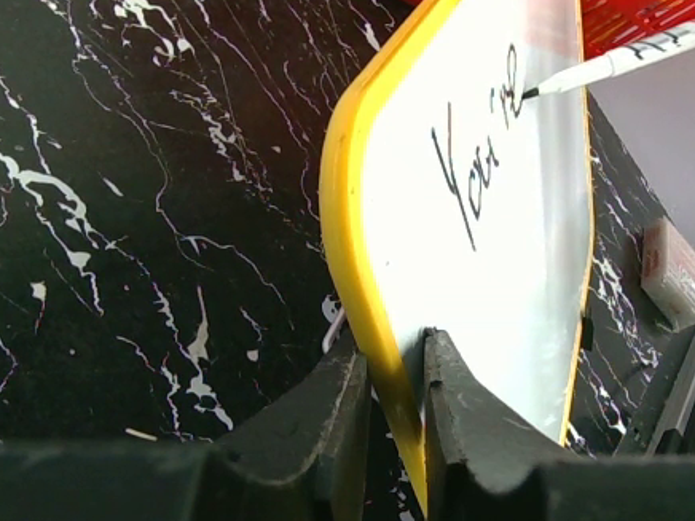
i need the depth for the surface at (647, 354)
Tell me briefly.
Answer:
Depth: 0.536m.
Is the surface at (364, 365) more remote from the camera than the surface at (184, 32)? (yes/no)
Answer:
No.
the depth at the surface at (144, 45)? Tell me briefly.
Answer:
Maybe 0.326m.
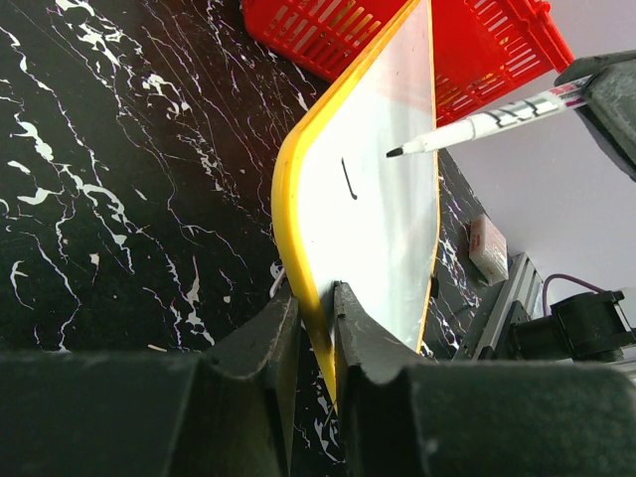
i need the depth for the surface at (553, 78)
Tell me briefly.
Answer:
Depth: 0.676m.
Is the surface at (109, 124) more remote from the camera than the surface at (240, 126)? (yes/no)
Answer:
No.
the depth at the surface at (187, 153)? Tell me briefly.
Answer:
Maybe 0.315m.
